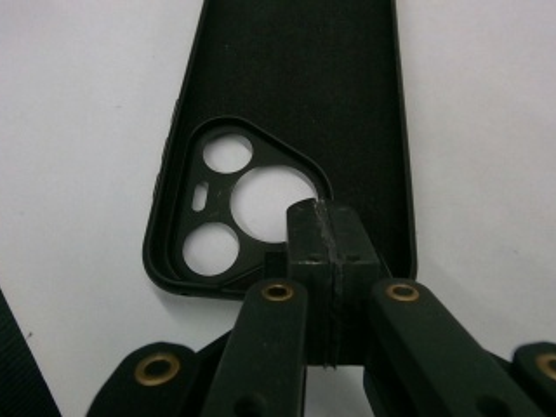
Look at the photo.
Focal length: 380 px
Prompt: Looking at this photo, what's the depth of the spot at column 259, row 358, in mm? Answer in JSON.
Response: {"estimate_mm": 53}

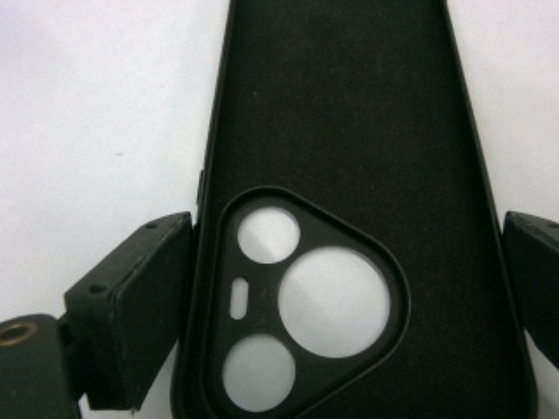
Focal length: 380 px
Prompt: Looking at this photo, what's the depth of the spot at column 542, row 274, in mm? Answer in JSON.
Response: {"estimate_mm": 73}

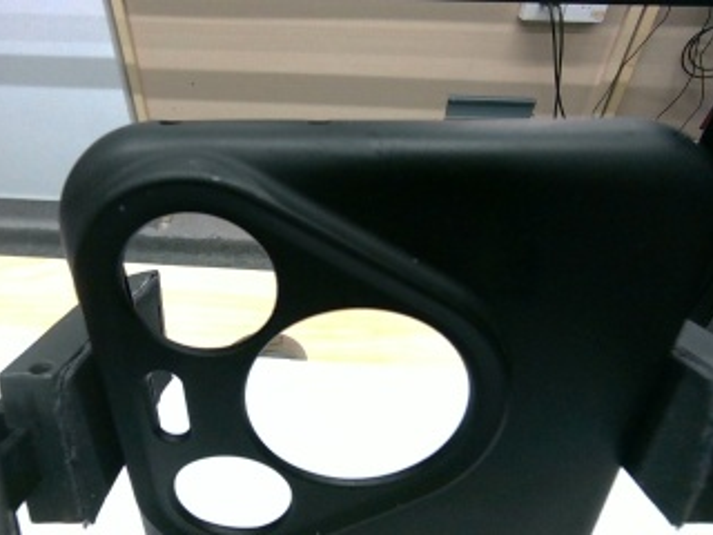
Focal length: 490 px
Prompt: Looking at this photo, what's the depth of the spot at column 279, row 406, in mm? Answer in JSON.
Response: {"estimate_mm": 235}

